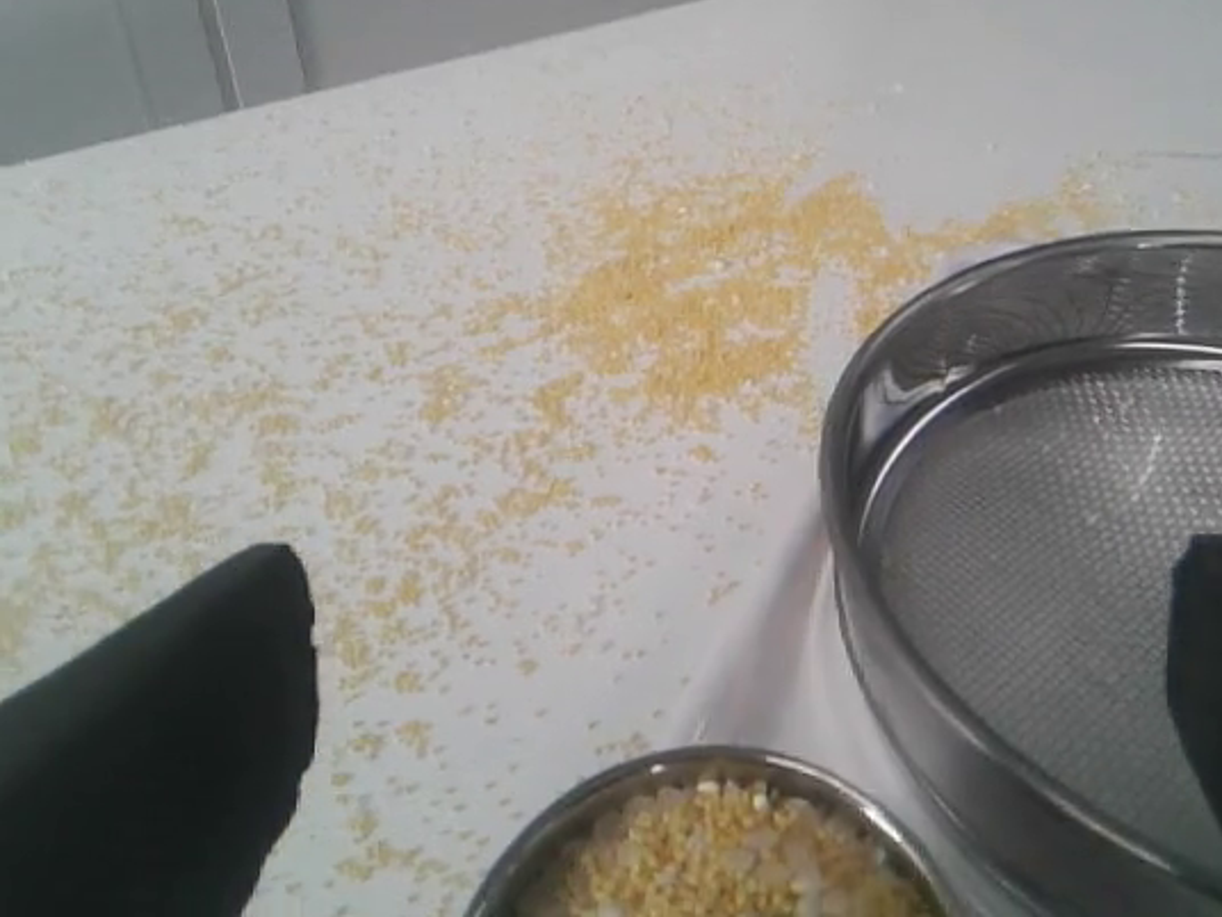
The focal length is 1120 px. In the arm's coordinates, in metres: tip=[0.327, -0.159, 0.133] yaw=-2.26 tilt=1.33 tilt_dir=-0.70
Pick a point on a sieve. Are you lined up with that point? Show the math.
Sieve: pixel (1081, 404)
Spot straight below the gripper: (728, 888)
Error right in the image ~ 0.107 m
Error up in the image ~ 0.179 m
Image right, in the arm's axes = (cos(yaw), sin(yaw)) = (cos(-2.26), sin(-2.26)) = (-0.636, -0.772)
Image up, in the arm's axes = (-sin(yaw), cos(yaw)) = (0.772, -0.636)
Move = error right * image right + error up * image up = 0.107 * (-0.636, -0.772) + 0.179 * (0.772, -0.636) = (0.070, -0.196) m
New position = tip + move = (0.327, -0.159) + (0.070, -0.196) = (0.397, -0.355) m
Distance to move = sqrt(0.070**2 + (-0.196)**2) = 0.208 m
Lined up (within 0.02 m)? 0.208 >= 0.02, so no
